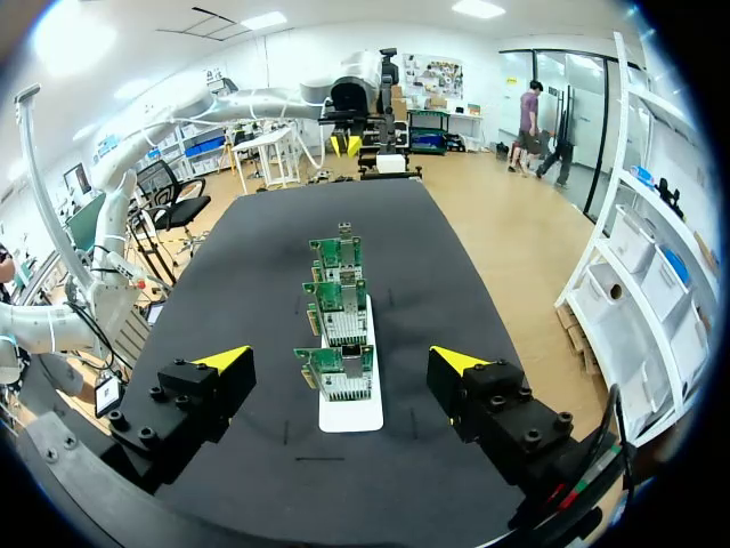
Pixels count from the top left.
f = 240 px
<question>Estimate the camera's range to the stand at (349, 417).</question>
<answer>0.257 metres</answer>
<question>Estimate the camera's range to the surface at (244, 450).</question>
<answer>0.224 metres</answer>
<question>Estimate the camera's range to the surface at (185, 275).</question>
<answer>0.512 metres</answer>
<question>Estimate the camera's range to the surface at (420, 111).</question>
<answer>3.205 metres</answer>
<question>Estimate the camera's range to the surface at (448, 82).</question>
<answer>2.982 metres</answer>
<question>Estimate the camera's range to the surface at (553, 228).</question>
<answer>1.725 metres</answer>
